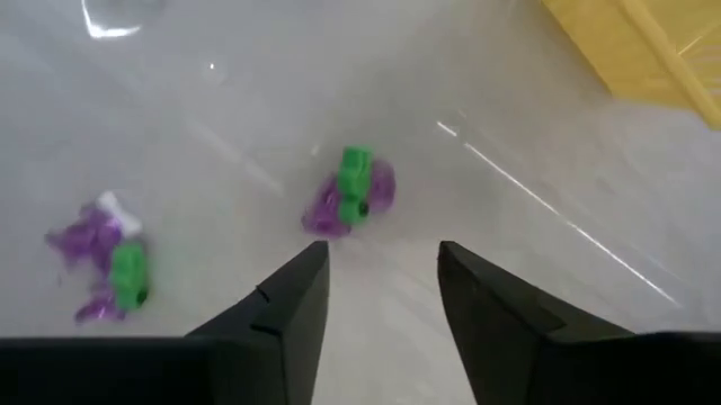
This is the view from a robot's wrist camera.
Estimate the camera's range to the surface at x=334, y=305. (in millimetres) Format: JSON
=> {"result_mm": 184}
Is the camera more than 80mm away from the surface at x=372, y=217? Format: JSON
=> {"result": true}
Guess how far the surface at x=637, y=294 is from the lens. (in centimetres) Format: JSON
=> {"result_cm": 17.3}
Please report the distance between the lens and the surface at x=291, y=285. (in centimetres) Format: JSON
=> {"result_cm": 7.6}
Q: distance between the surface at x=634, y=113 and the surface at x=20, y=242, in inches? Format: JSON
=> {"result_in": 12.1}
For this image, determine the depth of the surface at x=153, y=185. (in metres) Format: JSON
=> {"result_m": 0.180}
